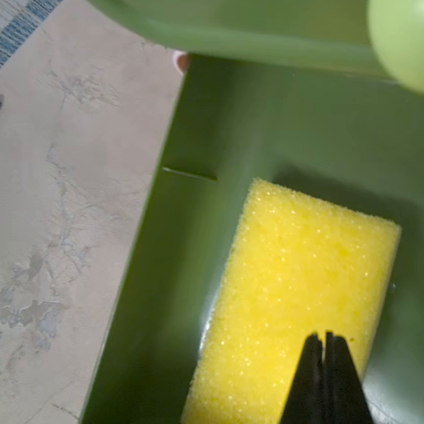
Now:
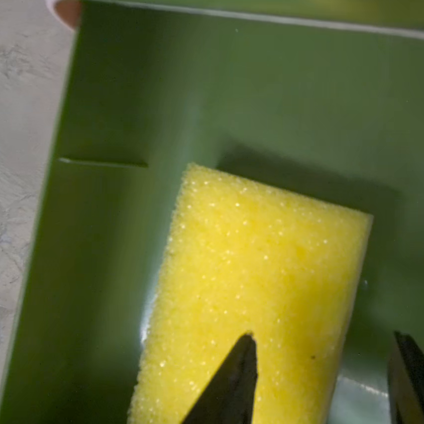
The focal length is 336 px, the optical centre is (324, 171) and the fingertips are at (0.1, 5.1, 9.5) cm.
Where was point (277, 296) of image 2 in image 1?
[322, 288]
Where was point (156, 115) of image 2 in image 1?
[227, 139]
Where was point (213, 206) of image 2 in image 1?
[273, 212]
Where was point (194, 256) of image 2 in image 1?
[255, 253]
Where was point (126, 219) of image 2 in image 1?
[198, 222]
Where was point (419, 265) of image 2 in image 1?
out of view
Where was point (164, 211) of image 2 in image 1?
[230, 216]
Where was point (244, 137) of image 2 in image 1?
[295, 159]
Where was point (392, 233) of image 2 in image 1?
[416, 243]
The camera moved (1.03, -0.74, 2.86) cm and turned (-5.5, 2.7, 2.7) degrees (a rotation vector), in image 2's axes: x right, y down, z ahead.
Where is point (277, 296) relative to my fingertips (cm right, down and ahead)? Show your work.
Match in image 1: (322, 288)
Lens distortion: small
With the camera's turn undone = (322, 288) rotated by (5.5, -2.7, -2.7) degrees = (311, 253)
Disparity in y = 253 - 296 = -43 px
Pixels from centre = 253 - 171 = 82 px
Depth = (focal length * move down - pixels from centre * move ahead) / disparity = (336 * (-0.74) - 82 * 2.86) / (-43) = (-248.64 - 234.52) / (-43) = -483.16 / (-43) = 11.2 cm
Right of the camera ≈ -1.6 cm
Down from the camera ≈ 3.9 cm
From the fingertips = (right, down, depth) - fingertips = (-1.6, 3.9, 11.2) - (0.1, 5.1, 9.5) = (-1.7, -1.2, 1.7) cm
Between the fingers? no
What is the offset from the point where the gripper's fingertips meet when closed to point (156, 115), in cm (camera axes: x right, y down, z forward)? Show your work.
Match in image 1: (227, 139)
Lens distortion: small
With the camera's turn undone = (227, 139) rotated by (5.5, -2.7, -2.7) degrees = (206, 110)
Disparity in x = 206 - 156 = 50 px
Pixels from centre = 206 - 324 = -118 px
Depth = (focal length * move right - pixels from centre * move ahead) / disparity = (336 * 1.03 - (-118) * 2.86) / 50 = (346.08 - (-337.48)) / 50 = 683.56 / 50 = 13.7 cm
Right of the camera ≈ -6.9 cm
Down from the camera ≈ -2.1 cm
From the fingertips = (right, down, depth) - fingertips = (-6.9, -2.1, 13.7) - (0.1, 5.1, 9.5) = (-7.0, -7.2, 4.2) cm
Between the fingers? no
